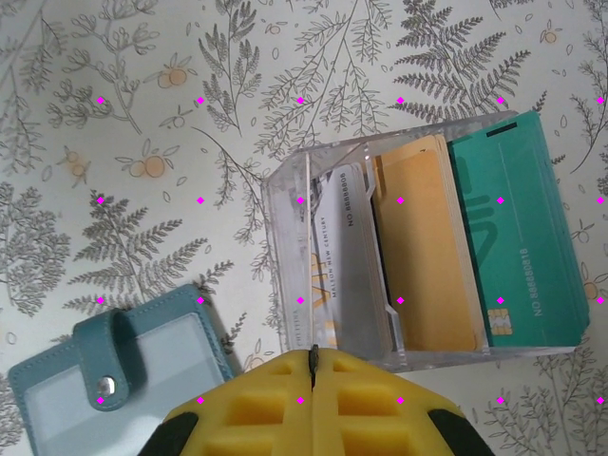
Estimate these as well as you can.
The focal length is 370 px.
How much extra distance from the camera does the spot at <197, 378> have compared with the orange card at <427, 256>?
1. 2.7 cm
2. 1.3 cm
1

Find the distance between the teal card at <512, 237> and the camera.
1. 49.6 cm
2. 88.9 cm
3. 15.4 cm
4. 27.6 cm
3

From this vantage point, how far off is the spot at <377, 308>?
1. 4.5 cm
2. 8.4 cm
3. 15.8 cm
3

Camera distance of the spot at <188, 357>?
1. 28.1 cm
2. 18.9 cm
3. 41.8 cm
2

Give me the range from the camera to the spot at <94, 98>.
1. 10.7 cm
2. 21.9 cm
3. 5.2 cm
2

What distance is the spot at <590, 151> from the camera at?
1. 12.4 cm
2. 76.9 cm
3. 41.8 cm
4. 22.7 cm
4

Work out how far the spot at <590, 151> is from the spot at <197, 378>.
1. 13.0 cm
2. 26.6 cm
2

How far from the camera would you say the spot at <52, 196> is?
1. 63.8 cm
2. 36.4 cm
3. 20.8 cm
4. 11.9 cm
3

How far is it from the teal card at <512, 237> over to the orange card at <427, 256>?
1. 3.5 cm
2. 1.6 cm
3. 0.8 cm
1

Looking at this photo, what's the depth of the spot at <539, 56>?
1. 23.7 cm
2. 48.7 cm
1

